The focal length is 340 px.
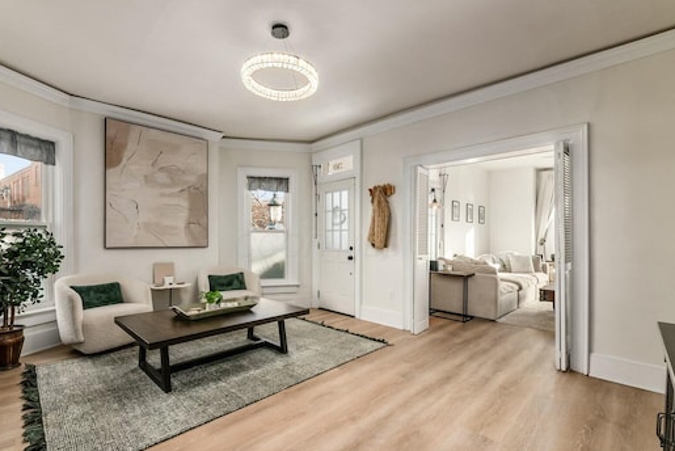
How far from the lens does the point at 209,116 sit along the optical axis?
438 centimetres

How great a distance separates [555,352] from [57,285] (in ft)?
16.3

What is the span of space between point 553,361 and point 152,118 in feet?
17.3

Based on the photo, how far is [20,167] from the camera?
10.9 feet

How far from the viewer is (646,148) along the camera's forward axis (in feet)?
9.47

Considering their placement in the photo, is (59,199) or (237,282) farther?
(237,282)

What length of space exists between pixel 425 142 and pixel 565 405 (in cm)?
297

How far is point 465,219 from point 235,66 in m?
6.33

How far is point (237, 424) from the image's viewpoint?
211 cm

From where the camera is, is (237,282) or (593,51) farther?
(237,282)

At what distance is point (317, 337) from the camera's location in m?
3.89

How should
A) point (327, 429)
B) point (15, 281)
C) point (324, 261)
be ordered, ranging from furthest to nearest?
point (324, 261) → point (15, 281) → point (327, 429)

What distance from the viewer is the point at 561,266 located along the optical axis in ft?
10.1

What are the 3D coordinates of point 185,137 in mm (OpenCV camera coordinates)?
(-2120, -1210, 4661)

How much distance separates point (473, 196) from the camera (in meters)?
8.30

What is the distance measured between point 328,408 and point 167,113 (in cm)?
392

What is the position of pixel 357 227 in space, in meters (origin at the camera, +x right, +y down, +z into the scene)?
(0.27, 0.05, 4.99)

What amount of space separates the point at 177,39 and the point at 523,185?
8.07m

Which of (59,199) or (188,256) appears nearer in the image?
(59,199)

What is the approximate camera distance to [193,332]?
8.27 ft

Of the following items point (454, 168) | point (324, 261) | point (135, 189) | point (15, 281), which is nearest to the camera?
point (15, 281)

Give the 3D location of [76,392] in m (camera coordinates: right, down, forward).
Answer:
(-1.98, 1.27, 2.39)

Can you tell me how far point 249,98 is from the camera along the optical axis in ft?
12.7
